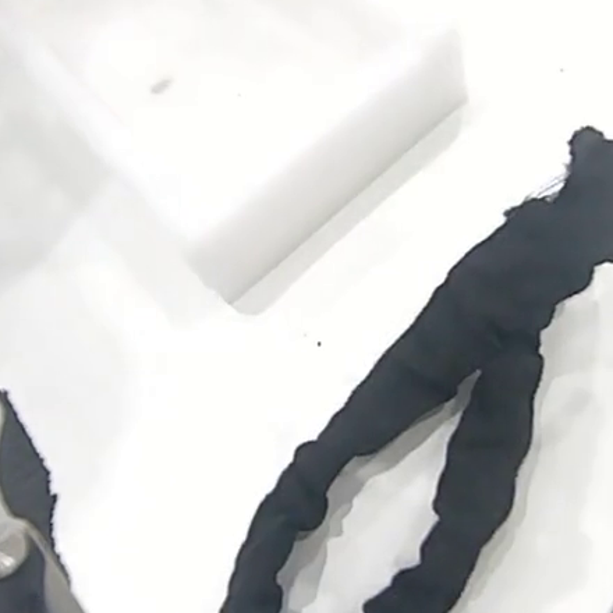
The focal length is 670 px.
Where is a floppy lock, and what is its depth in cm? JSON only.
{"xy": [503, 286], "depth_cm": 23.4}
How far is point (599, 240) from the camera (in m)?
0.222
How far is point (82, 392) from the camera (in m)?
0.320
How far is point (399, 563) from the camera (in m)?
0.261
